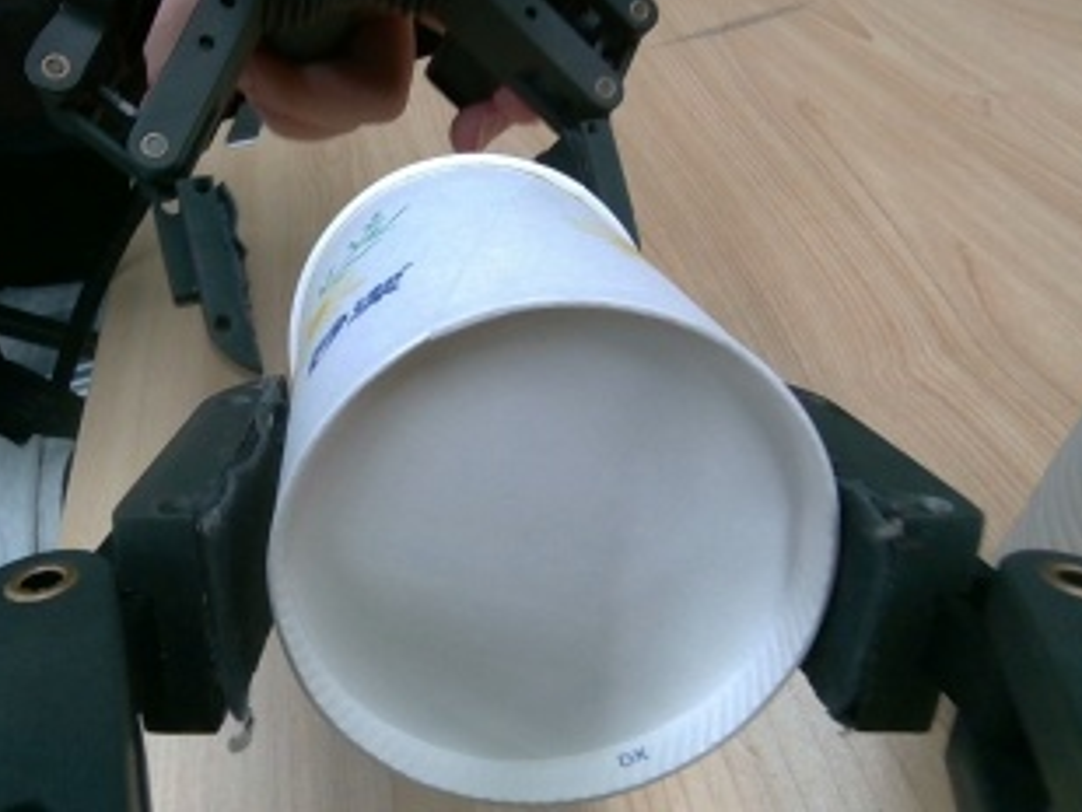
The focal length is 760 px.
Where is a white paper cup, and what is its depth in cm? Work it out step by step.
Position in the image: (555, 551)
Opposite edges: (316, 700), (698, 310)
Apparent size = sqrt((698 - 316)^2 + (700 - 310)^2) = 546 px
Actual size ≈ 5.1 cm
Depth = focal length * actual size / apparent size = 760 * 5.1 / 546 = 7.1 cm
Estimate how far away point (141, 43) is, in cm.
17.2
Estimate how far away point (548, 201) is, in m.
0.100
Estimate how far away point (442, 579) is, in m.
0.073
